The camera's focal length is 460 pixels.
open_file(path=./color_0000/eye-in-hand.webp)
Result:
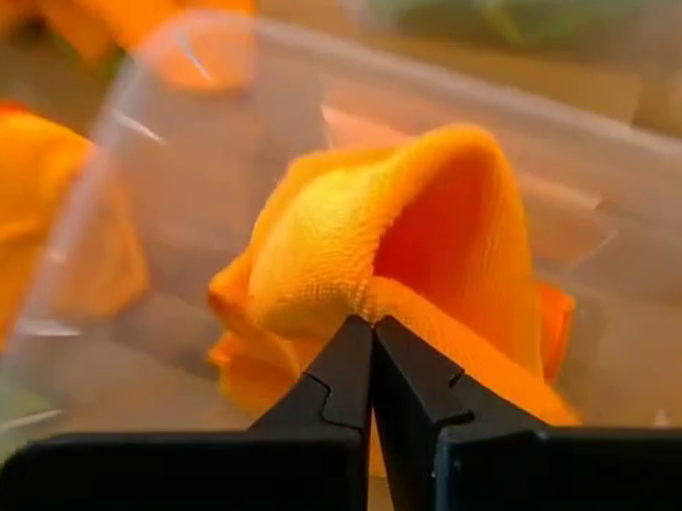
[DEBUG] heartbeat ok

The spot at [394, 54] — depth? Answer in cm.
31.4 centimeters.
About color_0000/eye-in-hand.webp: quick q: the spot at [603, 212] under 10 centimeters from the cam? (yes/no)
No.
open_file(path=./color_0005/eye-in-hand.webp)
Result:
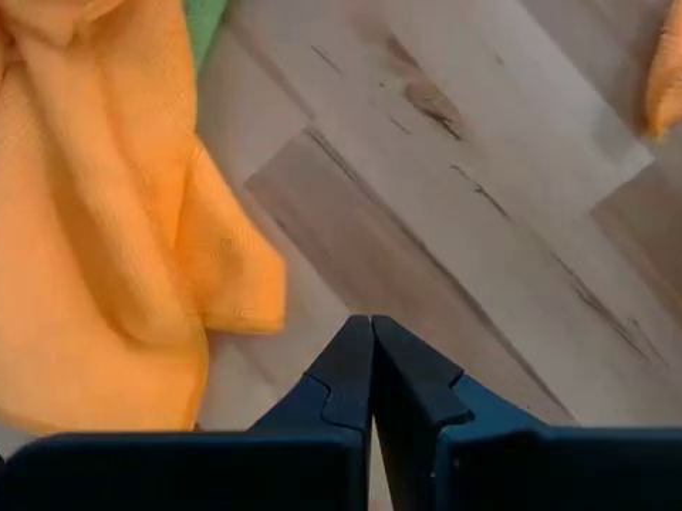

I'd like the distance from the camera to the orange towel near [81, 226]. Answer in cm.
17.1 centimeters.
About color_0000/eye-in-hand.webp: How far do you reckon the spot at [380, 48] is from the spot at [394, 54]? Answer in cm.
1.1 centimeters.
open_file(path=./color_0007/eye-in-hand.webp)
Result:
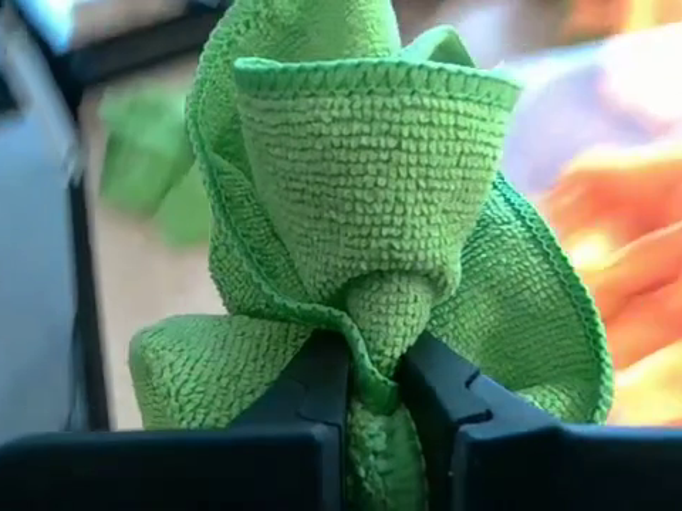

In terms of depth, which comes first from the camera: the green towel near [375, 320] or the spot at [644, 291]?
The green towel near [375, 320].
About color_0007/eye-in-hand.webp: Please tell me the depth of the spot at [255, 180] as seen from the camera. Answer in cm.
9.4 centimeters.
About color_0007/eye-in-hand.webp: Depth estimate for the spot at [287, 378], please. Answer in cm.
7.3 centimeters.
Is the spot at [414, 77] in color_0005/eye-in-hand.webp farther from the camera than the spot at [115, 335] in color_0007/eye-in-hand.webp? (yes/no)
No.
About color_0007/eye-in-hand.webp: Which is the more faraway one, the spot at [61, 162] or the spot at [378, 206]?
The spot at [61, 162].
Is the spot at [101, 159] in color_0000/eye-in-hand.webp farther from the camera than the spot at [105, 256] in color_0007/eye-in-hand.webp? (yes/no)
No.
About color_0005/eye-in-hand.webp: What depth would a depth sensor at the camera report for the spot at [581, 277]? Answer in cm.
18.9 centimeters.
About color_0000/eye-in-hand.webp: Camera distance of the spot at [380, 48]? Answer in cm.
31.7 centimeters.
